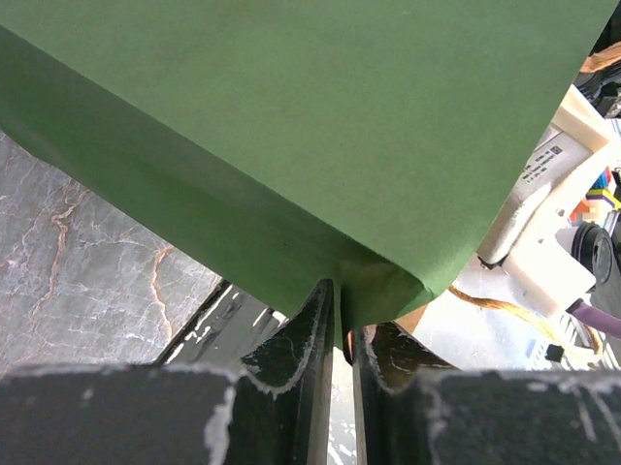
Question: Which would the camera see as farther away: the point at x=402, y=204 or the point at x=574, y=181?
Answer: the point at x=574, y=181

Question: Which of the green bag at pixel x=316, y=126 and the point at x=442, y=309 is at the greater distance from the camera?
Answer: the point at x=442, y=309

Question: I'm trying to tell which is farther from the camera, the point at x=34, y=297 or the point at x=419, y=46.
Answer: the point at x=34, y=297

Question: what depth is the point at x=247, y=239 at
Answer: roughly 14.6 centimeters

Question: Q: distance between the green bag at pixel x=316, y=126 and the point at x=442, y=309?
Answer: roughly 43.1 centimeters

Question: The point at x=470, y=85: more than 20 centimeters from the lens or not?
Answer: no

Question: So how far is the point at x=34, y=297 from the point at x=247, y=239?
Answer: roughly 19.6 centimeters

